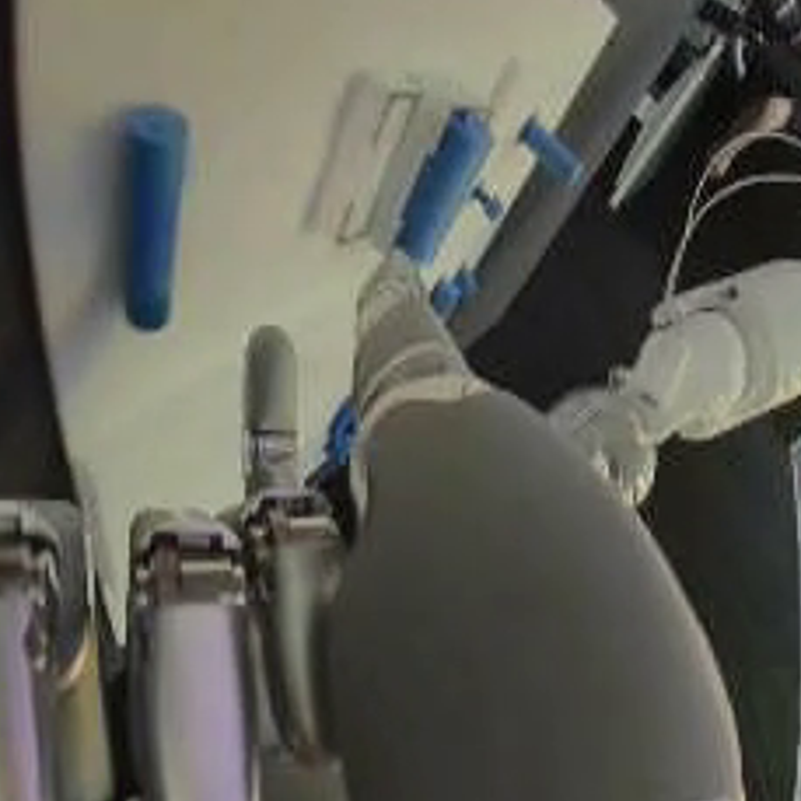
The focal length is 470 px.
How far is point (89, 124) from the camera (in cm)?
8.5
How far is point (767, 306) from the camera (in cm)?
32.7
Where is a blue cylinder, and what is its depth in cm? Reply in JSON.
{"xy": [152, 134], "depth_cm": 8.7}
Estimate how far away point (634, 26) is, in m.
0.310
